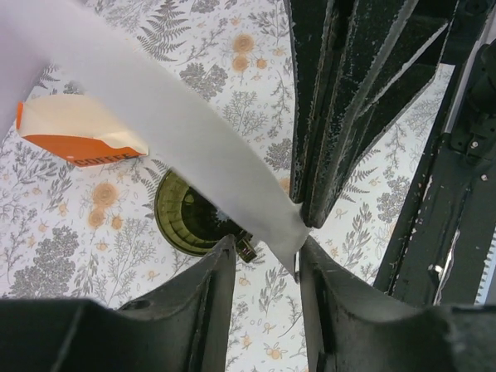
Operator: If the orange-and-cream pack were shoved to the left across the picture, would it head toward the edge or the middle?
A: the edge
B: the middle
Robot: A
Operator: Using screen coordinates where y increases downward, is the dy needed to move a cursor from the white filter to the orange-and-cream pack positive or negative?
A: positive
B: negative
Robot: B
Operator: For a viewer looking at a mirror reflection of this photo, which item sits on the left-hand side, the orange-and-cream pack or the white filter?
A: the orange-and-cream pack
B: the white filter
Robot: B
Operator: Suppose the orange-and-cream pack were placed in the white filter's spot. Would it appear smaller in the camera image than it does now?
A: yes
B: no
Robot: B
